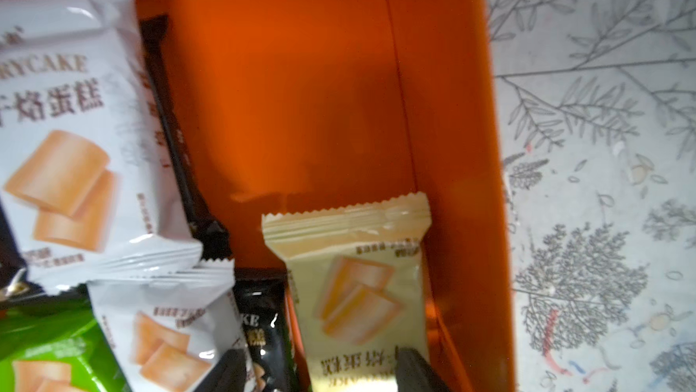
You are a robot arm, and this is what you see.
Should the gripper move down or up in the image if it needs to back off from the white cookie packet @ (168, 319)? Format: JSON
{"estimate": "down"}
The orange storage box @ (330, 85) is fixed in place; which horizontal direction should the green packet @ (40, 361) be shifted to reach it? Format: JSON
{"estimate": "right"}
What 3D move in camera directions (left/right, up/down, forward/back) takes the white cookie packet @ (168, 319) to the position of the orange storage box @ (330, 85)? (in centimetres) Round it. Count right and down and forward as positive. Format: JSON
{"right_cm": 5, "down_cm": -8, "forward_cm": 1}
